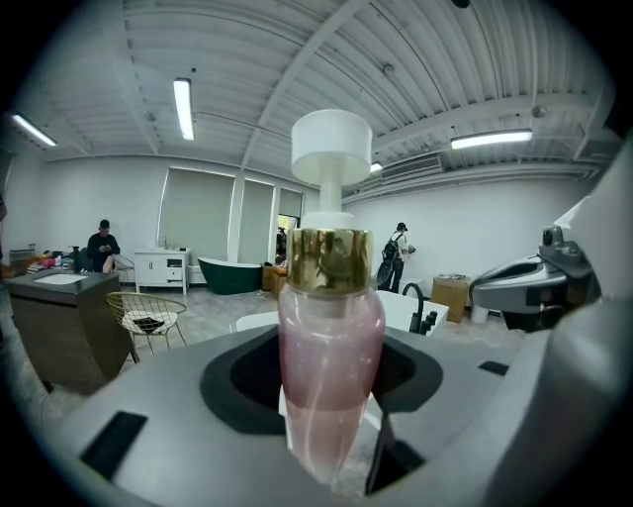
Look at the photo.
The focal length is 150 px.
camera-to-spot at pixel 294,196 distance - 3.89 m
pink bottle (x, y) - 330,356
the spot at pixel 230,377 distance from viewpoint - 0.06 m
